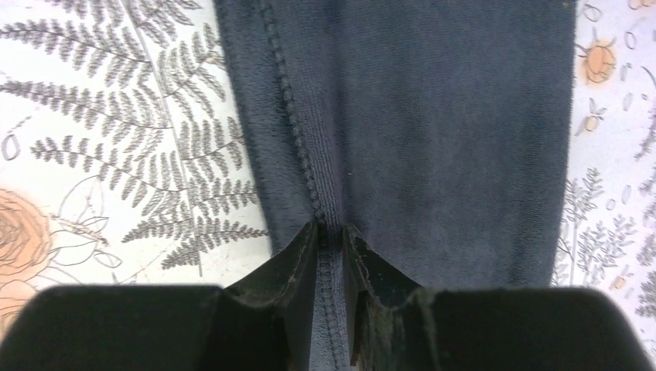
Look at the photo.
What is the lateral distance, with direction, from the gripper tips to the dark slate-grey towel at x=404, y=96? 3.3 cm right or so.
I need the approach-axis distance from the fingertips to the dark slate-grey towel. It's 4.5 cm.
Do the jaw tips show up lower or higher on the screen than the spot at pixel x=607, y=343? In the 2D image, the jaw tips appear higher than the spot at pixel x=607, y=343.
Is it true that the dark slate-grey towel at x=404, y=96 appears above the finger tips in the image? Yes.
